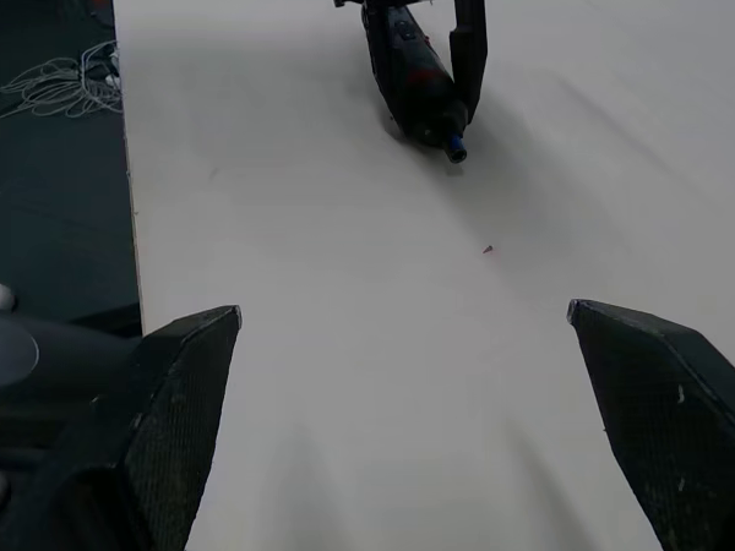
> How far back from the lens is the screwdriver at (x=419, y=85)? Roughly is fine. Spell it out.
twenty-eight centimetres
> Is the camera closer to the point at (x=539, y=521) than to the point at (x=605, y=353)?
no
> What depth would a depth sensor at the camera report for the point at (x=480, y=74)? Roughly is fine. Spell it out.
twenty-eight centimetres
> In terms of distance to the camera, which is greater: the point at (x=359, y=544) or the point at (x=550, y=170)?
the point at (x=550, y=170)
